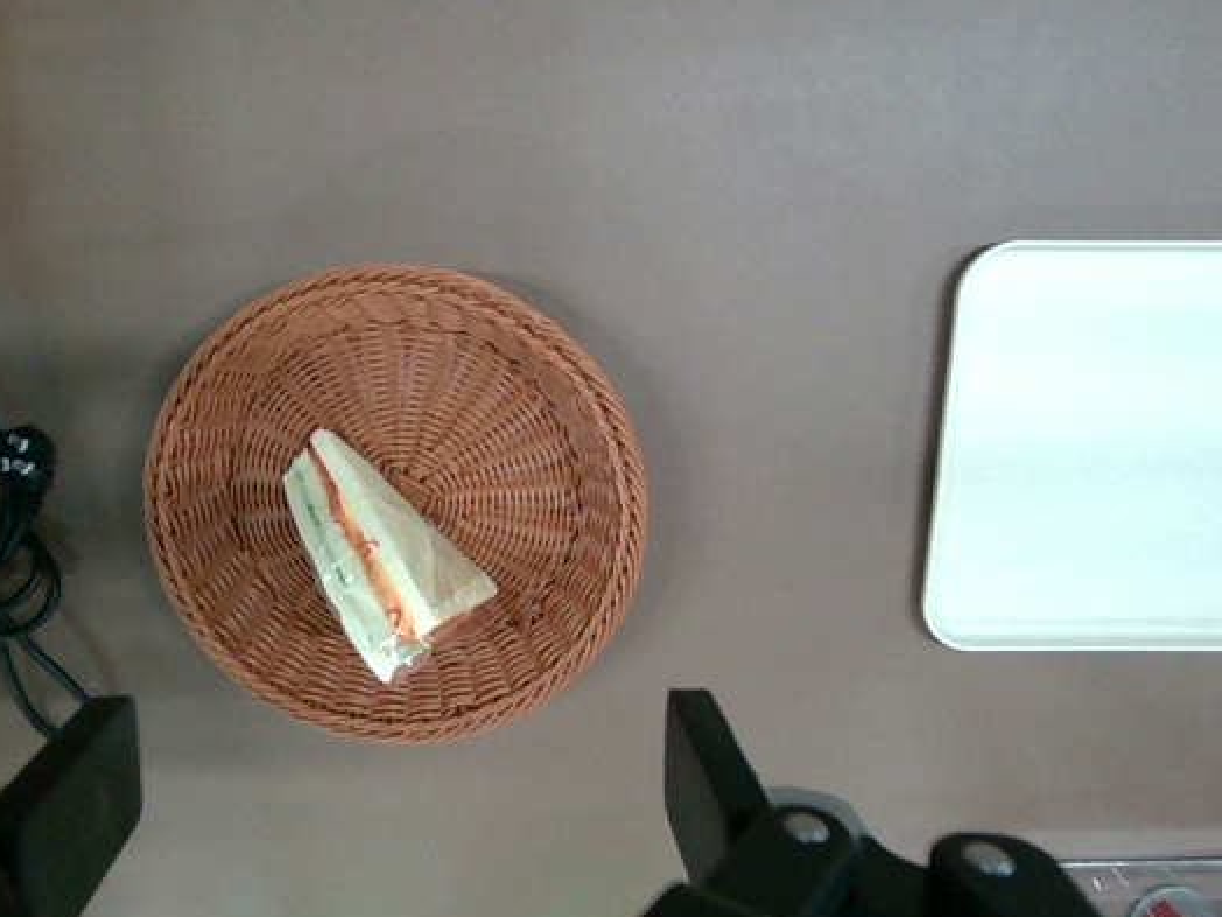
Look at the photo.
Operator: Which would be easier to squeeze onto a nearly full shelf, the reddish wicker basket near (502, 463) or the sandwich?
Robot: The sandwich
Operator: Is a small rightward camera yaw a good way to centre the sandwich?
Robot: No
